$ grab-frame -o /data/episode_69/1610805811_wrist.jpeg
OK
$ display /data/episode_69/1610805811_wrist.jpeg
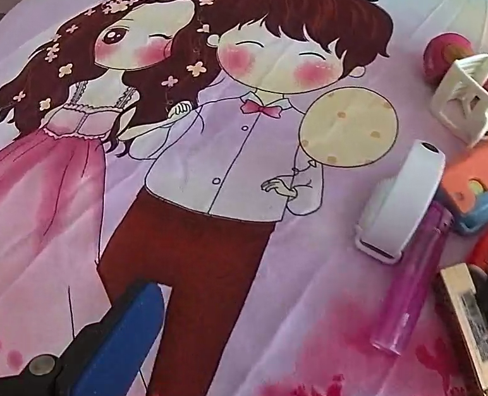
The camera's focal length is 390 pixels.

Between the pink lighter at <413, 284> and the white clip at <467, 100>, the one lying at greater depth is the white clip.
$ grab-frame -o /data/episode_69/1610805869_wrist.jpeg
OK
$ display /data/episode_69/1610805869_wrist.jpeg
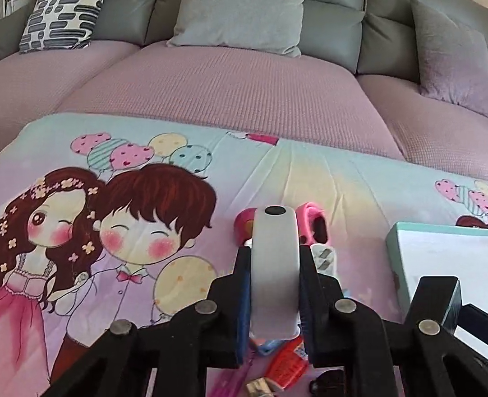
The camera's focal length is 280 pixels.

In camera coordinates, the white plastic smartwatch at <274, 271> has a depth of 103 millimetres.
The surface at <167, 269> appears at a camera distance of 261 millimetres.
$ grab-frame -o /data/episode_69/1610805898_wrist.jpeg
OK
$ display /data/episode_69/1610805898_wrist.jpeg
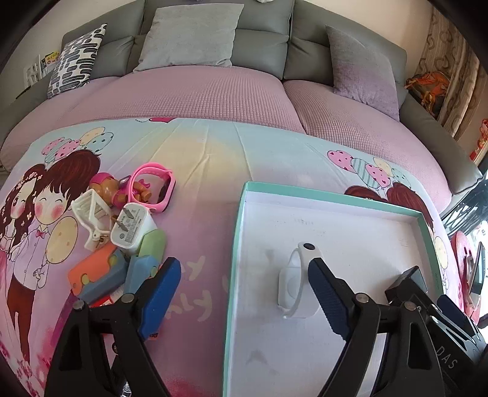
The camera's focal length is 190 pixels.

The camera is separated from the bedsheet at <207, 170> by 227 millimetres.
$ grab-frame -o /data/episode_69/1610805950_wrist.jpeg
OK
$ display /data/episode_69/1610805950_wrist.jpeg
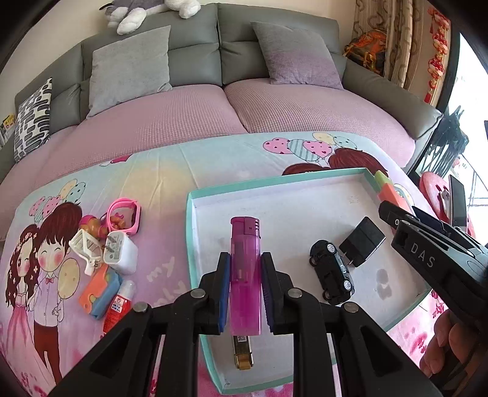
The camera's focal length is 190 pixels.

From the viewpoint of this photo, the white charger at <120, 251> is 173 millimetres away.
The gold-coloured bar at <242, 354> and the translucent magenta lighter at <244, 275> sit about 90 millimetres from each other.
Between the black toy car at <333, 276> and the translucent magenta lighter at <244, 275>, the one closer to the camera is the translucent magenta lighter.
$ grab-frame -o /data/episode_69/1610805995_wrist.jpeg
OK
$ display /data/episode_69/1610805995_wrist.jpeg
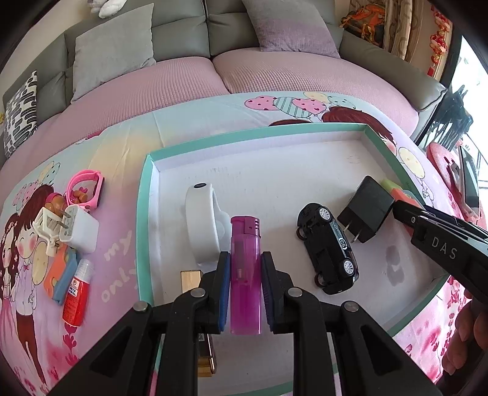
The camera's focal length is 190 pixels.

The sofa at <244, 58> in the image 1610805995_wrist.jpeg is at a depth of 479 millimetres.
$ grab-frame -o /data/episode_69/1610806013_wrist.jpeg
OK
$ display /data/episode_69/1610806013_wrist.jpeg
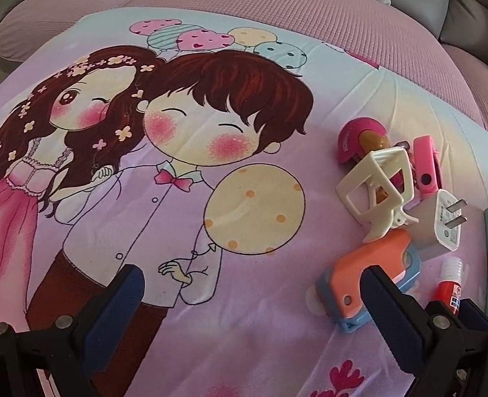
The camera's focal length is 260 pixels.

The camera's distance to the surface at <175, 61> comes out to 216 millimetres.
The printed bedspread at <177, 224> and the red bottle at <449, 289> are 192 millimetres apart.
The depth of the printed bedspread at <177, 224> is 151 millimetres.
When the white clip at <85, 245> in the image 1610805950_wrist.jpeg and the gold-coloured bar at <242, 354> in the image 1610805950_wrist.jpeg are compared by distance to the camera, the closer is the gold-coloured bar.
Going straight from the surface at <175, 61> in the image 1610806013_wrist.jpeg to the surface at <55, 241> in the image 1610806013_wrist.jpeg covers 187 millimetres.
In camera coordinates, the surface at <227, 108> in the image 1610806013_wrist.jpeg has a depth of 193 millimetres.
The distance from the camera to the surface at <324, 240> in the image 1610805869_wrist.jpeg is 286 millimetres.
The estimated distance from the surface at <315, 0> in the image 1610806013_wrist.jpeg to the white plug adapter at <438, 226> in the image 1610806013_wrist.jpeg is 488 millimetres.
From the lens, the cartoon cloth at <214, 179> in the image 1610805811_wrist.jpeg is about 219 millimetres away.
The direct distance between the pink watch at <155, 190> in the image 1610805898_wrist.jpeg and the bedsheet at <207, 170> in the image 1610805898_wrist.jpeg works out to 68 millimetres.
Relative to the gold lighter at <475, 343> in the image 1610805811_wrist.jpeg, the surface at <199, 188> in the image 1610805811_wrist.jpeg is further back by 73 millimetres.
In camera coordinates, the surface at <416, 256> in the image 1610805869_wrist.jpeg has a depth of 286 millimetres.
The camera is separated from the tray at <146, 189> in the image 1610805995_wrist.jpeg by 163 millimetres.
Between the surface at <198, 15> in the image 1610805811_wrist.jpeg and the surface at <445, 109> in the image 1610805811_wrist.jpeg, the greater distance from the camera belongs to the surface at <198, 15> in the image 1610805811_wrist.jpeg.
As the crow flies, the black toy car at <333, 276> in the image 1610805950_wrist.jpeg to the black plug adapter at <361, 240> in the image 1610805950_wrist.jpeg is 61 millimetres.
